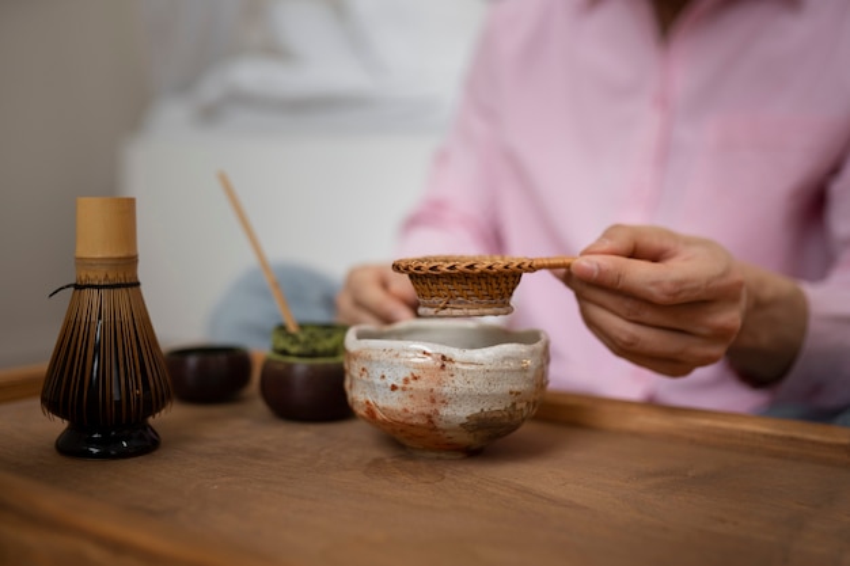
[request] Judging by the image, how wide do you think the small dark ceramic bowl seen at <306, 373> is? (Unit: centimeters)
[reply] ~6.4 cm
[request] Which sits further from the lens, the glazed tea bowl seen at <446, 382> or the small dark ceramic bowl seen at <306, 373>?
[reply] The small dark ceramic bowl
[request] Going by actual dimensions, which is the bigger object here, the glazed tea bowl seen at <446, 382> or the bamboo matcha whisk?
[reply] The bamboo matcha whisk
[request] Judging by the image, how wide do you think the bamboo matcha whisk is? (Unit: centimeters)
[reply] ~5.9 cm
